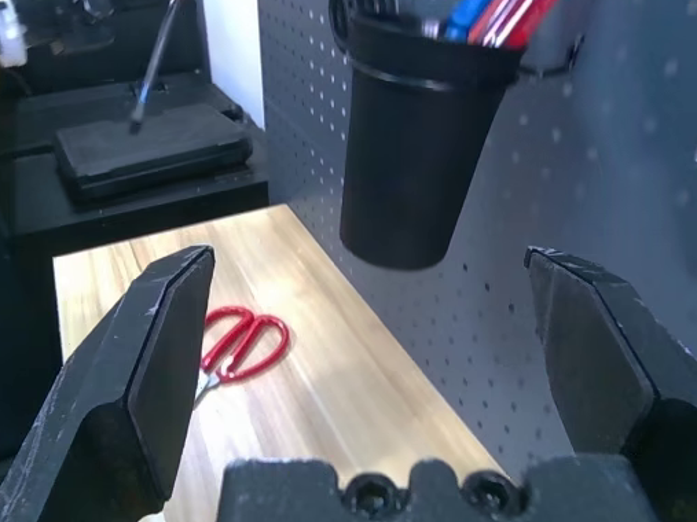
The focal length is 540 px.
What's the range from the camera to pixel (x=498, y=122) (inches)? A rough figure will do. 13in.
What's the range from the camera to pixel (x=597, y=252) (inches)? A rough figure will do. 11in.
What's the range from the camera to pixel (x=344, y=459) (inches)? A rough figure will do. 17in.
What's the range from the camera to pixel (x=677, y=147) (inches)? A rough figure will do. 9in.
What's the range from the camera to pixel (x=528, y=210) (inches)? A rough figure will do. 13in.
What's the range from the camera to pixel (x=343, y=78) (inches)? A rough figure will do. 19in.
